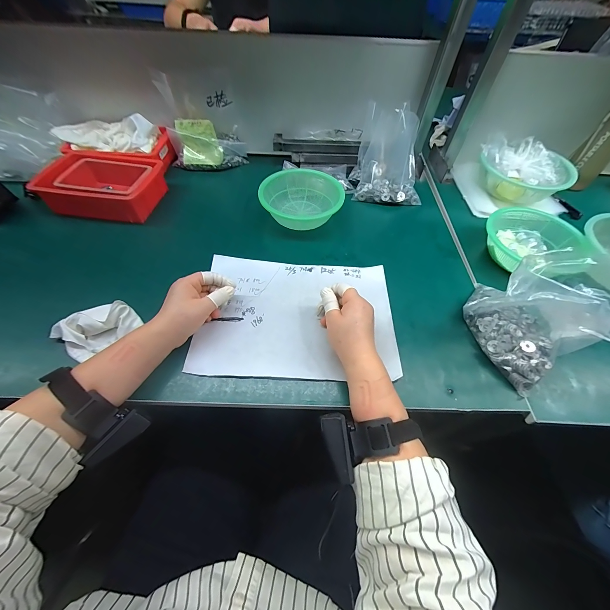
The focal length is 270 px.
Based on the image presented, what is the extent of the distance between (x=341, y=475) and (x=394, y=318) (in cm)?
22.6

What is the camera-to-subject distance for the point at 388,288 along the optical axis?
444mm

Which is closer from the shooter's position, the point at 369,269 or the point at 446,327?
the point at 446,327

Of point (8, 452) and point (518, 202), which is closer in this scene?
point (8, 452)

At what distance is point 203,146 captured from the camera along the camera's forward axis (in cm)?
61.3

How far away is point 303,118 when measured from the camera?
2.238ft

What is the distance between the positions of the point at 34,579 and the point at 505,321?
602 mm

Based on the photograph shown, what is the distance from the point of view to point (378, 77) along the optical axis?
69.2 centimetres

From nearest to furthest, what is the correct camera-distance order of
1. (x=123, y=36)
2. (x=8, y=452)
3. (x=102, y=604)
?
(x=8, y=452) → (x=102, y=604) → (x=123, y=36)

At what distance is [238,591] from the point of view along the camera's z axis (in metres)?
0.319

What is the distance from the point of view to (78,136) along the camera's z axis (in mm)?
581

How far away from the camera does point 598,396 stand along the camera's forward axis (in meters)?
0.364

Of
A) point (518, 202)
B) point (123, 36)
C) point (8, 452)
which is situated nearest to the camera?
point (8, 452)

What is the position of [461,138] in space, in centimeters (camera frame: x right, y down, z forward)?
(35.6, -37.8, 61.1)

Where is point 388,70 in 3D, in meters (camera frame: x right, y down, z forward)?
(0.212, -0.597, 0.685)

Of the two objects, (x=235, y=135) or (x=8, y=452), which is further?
(x=235, y=135)

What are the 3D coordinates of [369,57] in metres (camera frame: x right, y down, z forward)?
(0.160, -0.607, 0.661)

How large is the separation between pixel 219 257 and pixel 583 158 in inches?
32.18

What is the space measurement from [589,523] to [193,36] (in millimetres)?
1129

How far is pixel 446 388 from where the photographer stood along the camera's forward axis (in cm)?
35.8

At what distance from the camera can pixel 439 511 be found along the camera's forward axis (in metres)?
0.243

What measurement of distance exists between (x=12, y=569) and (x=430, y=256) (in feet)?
2.054

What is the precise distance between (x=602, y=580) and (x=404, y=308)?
64.9 centimetres
